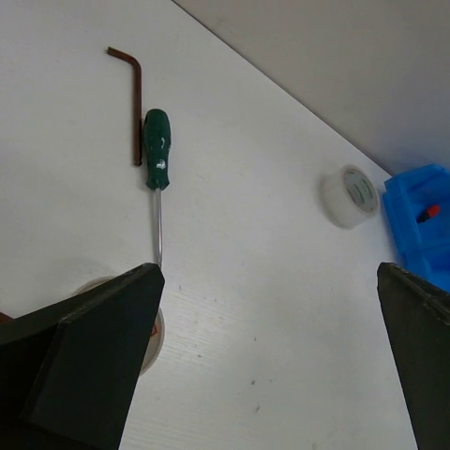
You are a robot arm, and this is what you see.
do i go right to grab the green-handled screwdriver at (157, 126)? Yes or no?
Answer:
No
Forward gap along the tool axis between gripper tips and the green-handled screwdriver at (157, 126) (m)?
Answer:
Roughly 0.272 m
